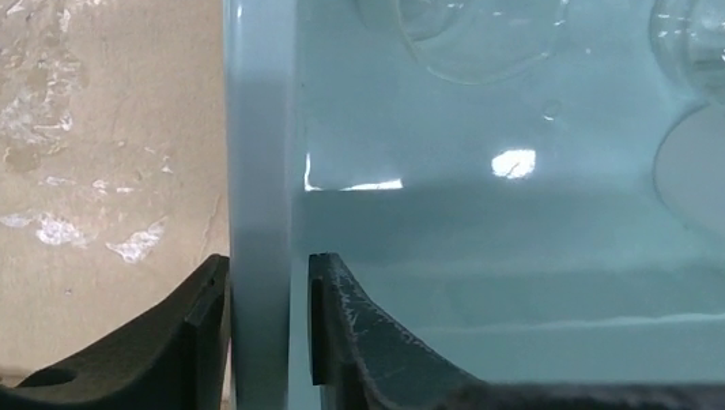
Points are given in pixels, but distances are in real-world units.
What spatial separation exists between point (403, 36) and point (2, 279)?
21.1 centimetres

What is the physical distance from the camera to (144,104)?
0.238 metres

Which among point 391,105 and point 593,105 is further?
point 593,105

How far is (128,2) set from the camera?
221 millimetres

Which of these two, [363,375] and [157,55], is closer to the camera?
[363,375]

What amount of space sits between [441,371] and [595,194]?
247 mm

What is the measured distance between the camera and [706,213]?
0.278 m

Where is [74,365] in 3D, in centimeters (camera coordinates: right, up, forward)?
(-3.9, -2.2, 7.6)

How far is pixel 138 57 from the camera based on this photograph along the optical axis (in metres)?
0.230

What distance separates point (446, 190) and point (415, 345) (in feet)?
0.648

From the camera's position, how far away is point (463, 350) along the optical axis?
0.867 feet

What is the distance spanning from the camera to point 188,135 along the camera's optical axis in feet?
0.813

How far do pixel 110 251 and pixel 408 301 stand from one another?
141mm

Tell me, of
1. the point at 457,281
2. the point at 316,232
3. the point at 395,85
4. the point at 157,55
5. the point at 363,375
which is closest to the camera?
the point at 363,375

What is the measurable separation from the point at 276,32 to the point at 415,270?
0.212 meters

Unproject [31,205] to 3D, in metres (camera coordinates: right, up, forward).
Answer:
(-0.146, 0.000, 0.245)

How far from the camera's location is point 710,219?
277mm

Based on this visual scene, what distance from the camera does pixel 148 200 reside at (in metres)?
0.256

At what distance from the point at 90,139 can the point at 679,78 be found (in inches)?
10.69

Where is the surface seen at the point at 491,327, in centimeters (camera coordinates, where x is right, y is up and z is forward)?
(5.8, -5.6, 27.8)

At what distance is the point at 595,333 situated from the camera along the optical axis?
282mm

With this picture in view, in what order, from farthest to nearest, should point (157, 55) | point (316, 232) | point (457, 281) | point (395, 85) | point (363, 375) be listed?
1. point (457, 281)
2. point (316, 232)
3. point (395, 85)
4. point (157, 55)
5. point (363, 375)

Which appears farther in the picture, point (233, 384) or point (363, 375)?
point (233, 384)
